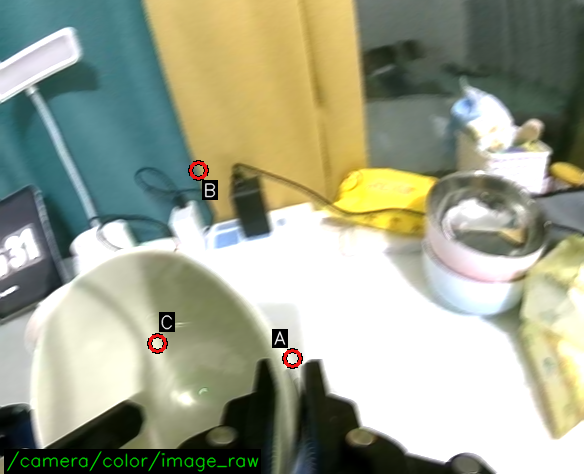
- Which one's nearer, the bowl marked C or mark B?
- the bowl marked C
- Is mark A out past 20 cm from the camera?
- yes
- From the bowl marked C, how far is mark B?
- 32.4 cm
